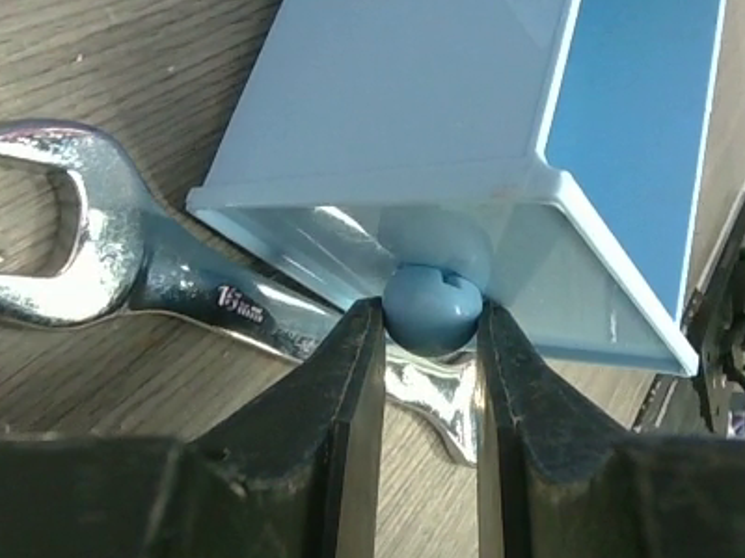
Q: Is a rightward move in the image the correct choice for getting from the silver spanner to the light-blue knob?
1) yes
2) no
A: 1) yes
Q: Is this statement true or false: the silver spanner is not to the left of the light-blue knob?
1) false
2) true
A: 1) false
